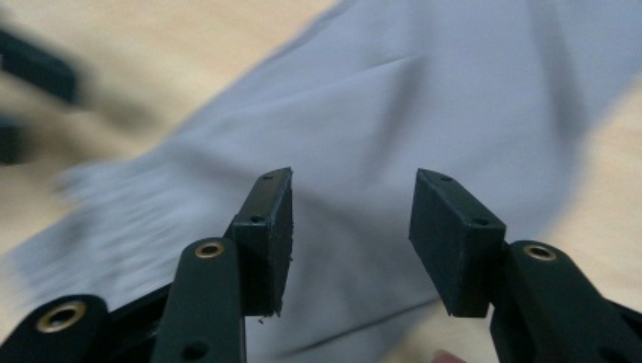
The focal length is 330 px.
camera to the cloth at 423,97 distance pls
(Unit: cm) ~20.2 centimetres
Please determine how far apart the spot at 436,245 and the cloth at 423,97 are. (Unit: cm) ~14.2 centimetres
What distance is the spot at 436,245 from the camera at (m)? ~0.082 metres
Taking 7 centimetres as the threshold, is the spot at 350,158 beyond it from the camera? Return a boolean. true
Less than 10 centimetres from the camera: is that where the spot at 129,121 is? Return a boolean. false
